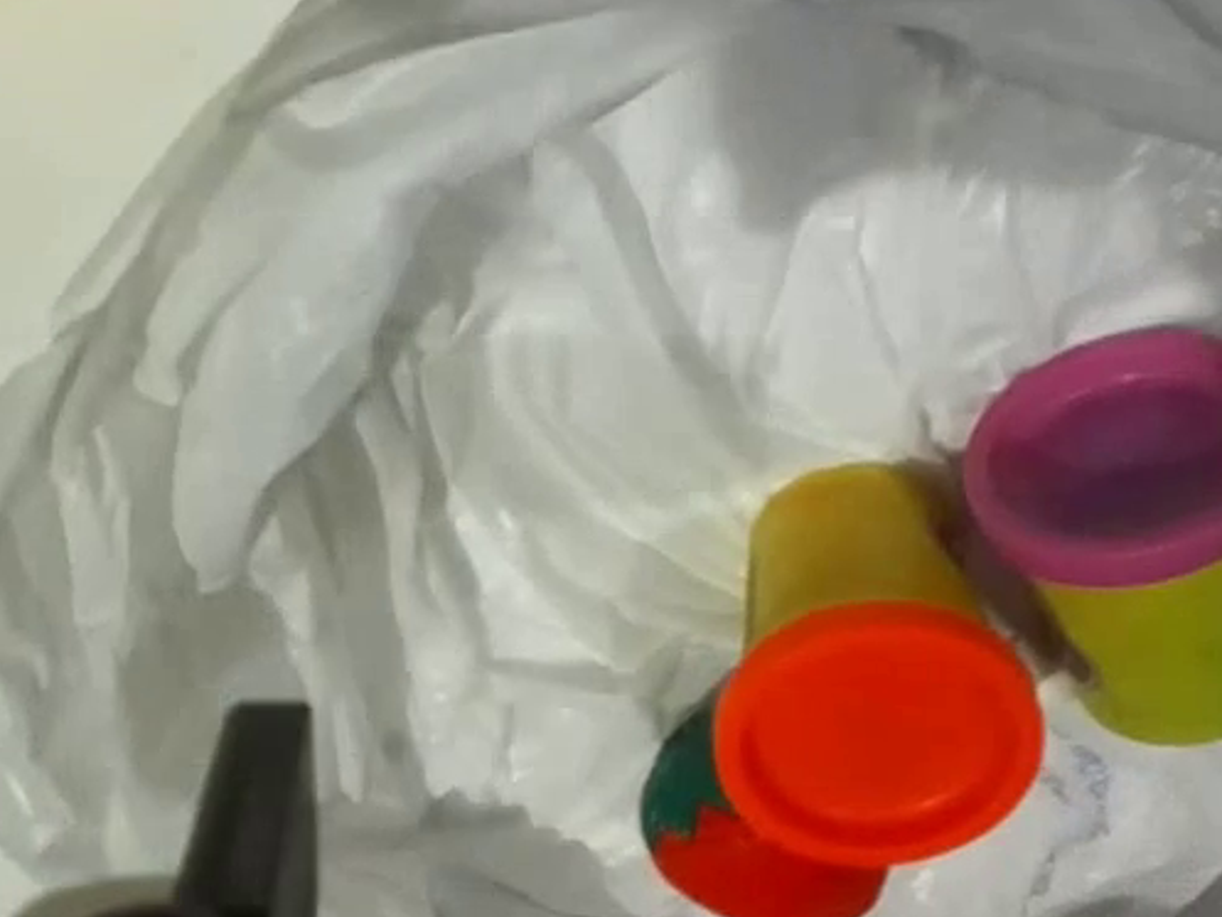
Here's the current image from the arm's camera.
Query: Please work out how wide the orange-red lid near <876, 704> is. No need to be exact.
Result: 5 cm, roughly.
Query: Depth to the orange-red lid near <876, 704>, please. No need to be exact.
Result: 28 cm from the camera.
